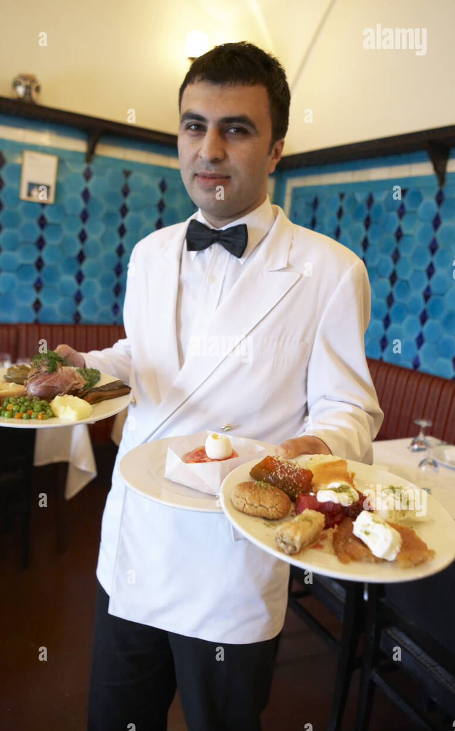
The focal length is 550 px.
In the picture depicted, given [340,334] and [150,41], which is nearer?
[340,334]

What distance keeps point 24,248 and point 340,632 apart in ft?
13.7

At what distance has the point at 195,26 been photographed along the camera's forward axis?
5.28 metres

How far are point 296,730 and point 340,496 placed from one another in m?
1.83

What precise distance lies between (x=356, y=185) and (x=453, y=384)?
2.18 m

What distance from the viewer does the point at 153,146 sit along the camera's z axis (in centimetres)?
565

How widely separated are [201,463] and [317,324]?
586 millimetres

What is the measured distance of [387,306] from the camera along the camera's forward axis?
489 cm

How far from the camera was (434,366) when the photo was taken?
177 inches

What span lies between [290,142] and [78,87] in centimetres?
221

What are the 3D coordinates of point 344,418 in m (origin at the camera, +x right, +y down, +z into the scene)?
(0.31, 0.14, 1.46)

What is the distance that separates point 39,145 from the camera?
503 centimetres

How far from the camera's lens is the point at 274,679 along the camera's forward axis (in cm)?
277

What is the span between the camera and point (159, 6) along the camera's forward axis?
508 centimetres

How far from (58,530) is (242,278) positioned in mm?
2758

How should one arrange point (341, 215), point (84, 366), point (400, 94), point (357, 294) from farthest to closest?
point (341, 215)
point (400, 94)
point (84, 366)
point (357, 294)

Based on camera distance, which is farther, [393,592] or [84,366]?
[393,592]

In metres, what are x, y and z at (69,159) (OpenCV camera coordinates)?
(-1.50, -1.97, 5.22)

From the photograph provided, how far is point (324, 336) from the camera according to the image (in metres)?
1.59

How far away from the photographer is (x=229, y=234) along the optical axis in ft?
5.58

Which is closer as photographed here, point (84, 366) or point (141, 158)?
point (84, 366)

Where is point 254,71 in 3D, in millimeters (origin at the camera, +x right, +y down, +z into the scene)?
(76, -819, 1537)

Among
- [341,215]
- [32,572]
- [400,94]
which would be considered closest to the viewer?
[32,572]
